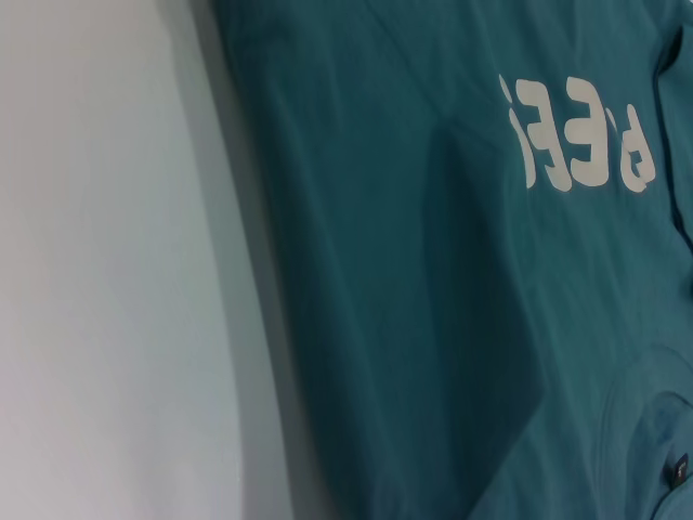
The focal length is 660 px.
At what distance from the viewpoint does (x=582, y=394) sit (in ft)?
0.91

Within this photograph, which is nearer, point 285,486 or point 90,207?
point 90,207

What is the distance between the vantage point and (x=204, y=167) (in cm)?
17.4

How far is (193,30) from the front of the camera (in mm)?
181

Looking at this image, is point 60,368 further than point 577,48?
No

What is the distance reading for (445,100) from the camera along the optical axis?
0.25m

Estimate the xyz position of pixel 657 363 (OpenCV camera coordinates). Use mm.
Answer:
(161, 50, 338)

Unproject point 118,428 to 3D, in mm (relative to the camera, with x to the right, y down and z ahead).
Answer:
(-48, 36, 144)

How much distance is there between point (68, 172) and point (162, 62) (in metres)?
0.04

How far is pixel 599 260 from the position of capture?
1.038 feet

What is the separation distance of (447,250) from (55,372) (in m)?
0.14

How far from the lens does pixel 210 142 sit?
17.7 cm

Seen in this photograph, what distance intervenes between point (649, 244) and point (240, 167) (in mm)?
267

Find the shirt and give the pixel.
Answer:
[433, 324]

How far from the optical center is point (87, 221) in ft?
0.49

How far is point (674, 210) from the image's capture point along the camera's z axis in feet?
1.33

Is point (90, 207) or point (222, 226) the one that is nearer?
point (90, 207)

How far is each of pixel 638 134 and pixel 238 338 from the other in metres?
0.32
